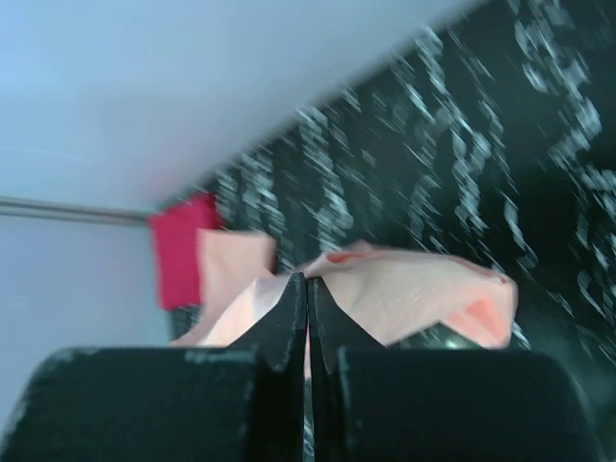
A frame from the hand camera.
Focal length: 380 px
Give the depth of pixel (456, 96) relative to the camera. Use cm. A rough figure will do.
48 centimeters
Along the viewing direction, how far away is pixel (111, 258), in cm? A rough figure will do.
87 centimeters
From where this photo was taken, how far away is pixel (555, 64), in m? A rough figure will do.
0.41 meters
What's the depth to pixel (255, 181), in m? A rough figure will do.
0.72 meters
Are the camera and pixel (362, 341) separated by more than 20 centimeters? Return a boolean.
false
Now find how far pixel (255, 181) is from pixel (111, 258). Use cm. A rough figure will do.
42 centimeters
